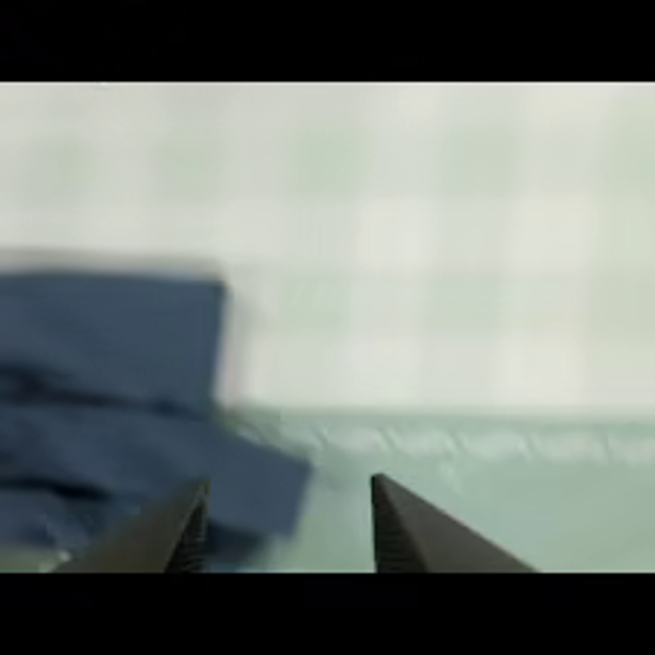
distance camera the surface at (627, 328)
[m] 0.333 m.
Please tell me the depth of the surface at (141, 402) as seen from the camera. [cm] 39.1 cm.
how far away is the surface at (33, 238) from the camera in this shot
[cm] 40.6 cm.
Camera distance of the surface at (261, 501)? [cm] 36.9 cm.
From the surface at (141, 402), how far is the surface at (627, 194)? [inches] 11.0 in.
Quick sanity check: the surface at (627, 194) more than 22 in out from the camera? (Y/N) N.
